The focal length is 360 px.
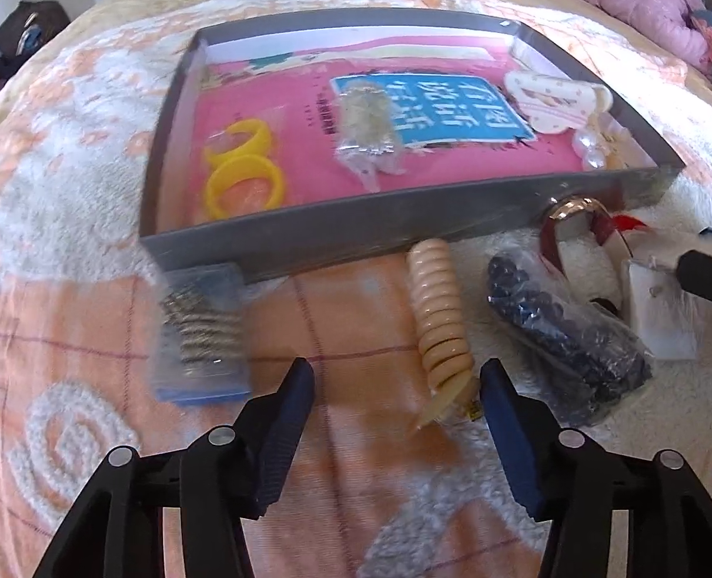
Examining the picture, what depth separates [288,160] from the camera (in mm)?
178

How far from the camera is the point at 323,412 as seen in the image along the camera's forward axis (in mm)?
116

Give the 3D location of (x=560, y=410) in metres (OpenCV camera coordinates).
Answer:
(0.073, 0.045, 0.111)

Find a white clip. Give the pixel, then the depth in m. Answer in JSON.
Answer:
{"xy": [552, 99], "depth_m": 0.188}

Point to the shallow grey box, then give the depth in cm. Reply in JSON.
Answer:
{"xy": [335, 236], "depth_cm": 13.1}

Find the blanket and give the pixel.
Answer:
(71, 270)

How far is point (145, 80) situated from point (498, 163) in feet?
0.97

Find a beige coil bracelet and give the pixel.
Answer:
(440, 316)

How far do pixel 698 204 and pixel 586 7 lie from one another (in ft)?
3.04

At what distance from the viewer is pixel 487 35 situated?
0.884 ft

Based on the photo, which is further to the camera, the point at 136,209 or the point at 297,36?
the point at 297,36

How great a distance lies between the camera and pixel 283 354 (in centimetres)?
12.6

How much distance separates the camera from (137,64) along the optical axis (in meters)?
0.26

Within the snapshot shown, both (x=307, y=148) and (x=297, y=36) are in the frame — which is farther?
(x=297, y=36)

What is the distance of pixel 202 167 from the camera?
17.0 cm

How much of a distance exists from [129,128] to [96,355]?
170 mm

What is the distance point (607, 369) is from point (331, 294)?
0.340ft

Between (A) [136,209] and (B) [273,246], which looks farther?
(A) [136,209]

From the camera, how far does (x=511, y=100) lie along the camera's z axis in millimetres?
226

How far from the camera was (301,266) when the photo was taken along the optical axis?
14.1 centimetres

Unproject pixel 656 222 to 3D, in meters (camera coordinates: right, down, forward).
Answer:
(0.192, -0.043, 0.171)
